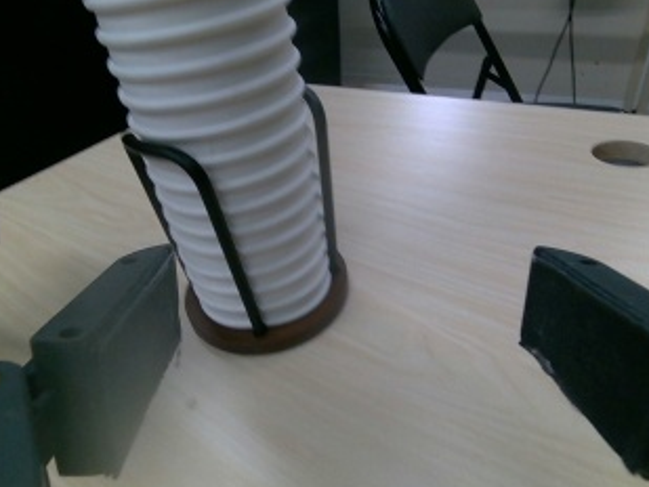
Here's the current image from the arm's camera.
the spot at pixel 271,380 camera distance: 24.7 cm
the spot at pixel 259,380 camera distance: 24.8 cm
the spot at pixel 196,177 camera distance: 19.7 cm
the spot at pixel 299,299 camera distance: 26.1 cm
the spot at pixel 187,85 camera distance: 18.3 cm
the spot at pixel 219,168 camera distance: 20.5 cm
